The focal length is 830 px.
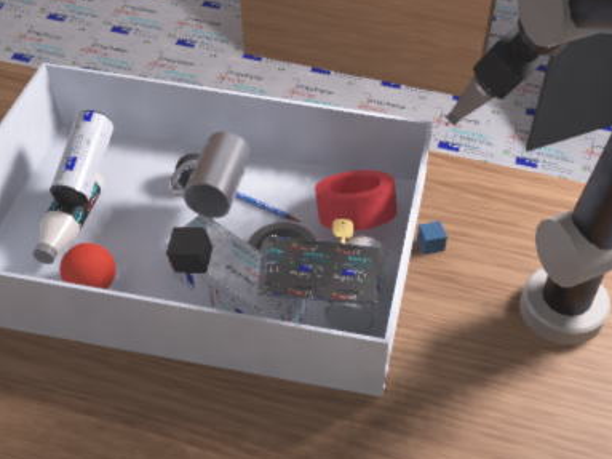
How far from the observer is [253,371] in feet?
3.51

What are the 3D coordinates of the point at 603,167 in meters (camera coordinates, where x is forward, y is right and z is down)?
(0.900, 0.326, -0.068)

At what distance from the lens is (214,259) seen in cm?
110.6

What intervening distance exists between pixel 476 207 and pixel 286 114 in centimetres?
32.2

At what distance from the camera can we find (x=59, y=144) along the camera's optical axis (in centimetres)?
136.2

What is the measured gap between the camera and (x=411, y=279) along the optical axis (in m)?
1.18

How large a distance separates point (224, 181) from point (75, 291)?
24.1 cm

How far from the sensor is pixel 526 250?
1210 millimetres

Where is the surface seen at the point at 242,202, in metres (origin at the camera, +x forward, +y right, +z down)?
(1.274, -0.096, -0.040)

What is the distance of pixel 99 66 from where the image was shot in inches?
112.13

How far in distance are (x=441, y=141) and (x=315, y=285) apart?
5.593 ft

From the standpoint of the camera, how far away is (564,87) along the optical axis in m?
2.41

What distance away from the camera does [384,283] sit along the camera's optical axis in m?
1.17

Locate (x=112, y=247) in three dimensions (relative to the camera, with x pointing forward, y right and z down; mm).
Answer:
(1216, -277, 26)

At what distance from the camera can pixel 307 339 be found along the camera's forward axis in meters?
0.99
